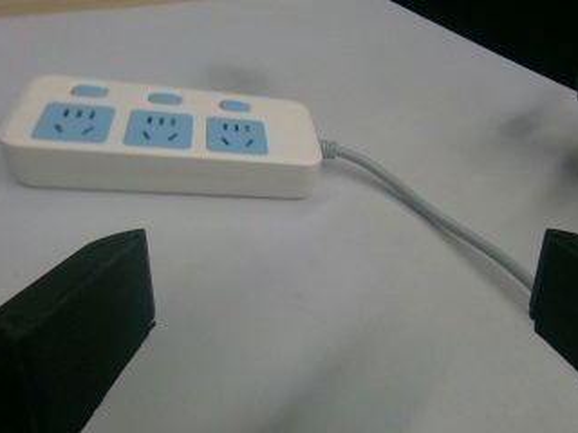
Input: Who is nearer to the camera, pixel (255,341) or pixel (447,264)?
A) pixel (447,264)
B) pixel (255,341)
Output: B
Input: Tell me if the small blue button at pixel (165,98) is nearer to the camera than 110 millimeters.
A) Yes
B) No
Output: B
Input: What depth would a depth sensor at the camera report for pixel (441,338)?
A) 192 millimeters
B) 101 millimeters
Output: A
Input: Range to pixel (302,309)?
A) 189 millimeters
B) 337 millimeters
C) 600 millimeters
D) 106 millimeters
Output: A
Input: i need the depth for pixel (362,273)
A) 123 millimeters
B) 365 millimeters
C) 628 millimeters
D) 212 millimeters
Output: D
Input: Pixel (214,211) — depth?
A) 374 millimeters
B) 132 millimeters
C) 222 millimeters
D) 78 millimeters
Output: C
